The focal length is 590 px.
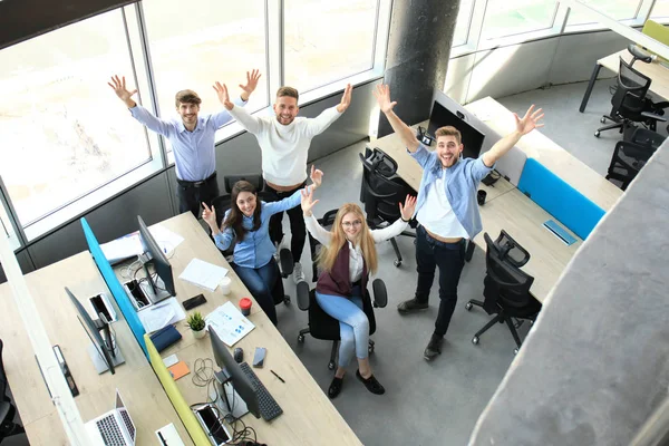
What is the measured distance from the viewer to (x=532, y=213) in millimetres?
4938

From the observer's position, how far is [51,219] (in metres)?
4.70

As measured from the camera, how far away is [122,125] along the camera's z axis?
4977mm

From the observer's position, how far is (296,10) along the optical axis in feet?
18.5

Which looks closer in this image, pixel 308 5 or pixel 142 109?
pixel 142 109

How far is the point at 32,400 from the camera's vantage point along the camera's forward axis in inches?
132

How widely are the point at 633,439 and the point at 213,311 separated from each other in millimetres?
3697

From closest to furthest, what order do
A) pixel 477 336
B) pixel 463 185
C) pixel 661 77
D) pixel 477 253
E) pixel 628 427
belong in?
pixel 628 427 → pixel 463 185 → pixel 477 336 → pixel 477 253 → pixel 661 77

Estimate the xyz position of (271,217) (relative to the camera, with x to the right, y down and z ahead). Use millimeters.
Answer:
(-532, -42, 4992)

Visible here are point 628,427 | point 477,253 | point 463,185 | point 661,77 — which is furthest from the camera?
point 661,77

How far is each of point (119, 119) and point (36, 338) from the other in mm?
3775

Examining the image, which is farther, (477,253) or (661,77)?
(661,77)

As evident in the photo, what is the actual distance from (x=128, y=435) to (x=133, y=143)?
9.17 feet

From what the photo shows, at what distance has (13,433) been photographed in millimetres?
3709

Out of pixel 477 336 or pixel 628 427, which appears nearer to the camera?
pixel 628 427

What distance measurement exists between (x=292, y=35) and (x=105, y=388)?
3.74m

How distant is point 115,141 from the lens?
5000 millimetres

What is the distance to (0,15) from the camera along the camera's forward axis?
155 cm

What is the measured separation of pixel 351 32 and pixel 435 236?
118 inches

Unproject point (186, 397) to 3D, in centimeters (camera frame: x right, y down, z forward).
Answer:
(-86, 102, 345)

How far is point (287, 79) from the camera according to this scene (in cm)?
592

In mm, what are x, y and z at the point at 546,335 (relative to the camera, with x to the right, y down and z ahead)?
(171, 90, 474)

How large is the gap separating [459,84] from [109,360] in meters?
5.34
